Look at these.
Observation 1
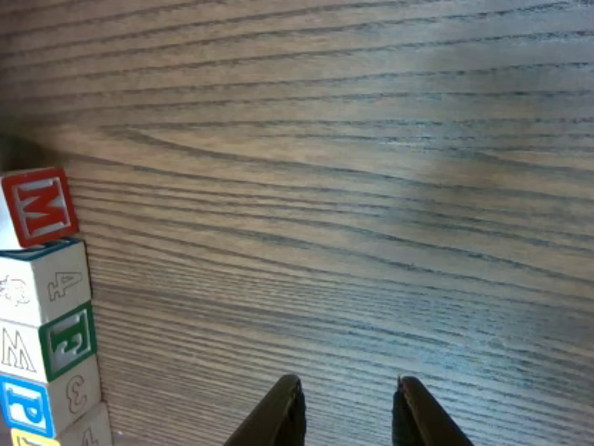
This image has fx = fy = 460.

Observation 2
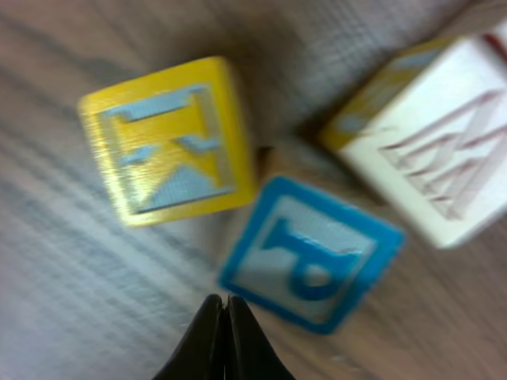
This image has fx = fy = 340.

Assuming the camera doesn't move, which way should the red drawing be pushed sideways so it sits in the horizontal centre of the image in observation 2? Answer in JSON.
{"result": "left"}
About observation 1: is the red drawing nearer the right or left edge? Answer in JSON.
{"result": "left"}
